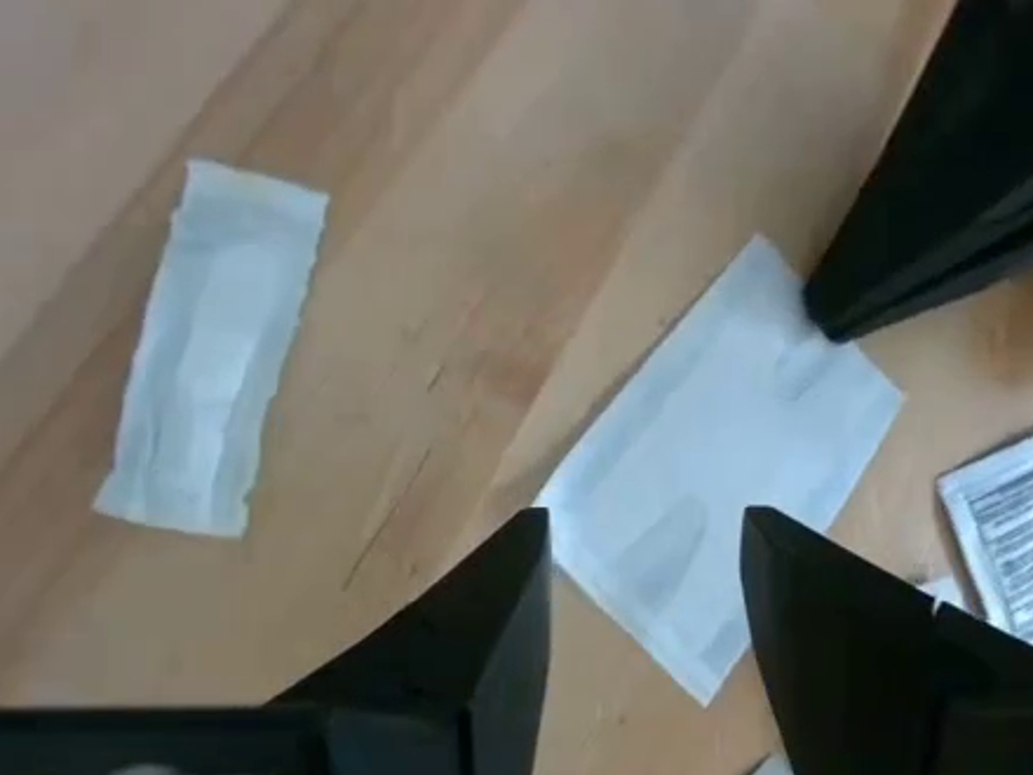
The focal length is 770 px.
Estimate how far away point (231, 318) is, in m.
0.123
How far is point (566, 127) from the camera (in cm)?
15.7
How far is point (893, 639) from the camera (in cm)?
6.9
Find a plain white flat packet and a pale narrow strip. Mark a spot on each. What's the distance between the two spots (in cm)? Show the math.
Plain white flat packet: at (726, 459), depth: about 16.0 cm
Pale narrow strip: at (210, 353), depth: about 12.1 cm
Difference in the image plane: about 9.0 cm
Depth difference = 16.0 - 12.1 = 3.9 cm
Straight-line distance = sqrt(difference in the image plane^2 + depth difference^2) = sqrt(9.0^2 + 3.9^2) = 9.8 cm
